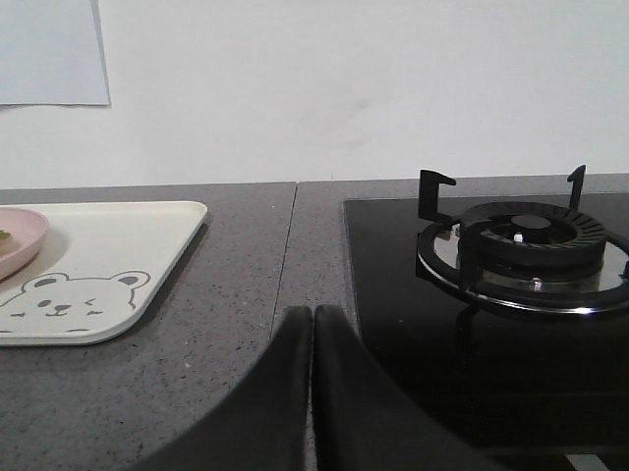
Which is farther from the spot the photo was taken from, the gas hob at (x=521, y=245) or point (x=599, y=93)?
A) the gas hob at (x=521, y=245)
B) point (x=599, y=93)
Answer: B
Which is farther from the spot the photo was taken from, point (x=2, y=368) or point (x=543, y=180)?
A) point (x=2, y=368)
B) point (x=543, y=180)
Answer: B
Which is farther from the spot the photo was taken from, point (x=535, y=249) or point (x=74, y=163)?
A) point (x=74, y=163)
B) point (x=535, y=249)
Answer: A
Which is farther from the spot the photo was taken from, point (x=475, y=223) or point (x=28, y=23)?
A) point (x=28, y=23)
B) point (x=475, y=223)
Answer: A
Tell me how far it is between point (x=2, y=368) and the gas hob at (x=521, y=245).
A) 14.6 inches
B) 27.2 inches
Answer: A
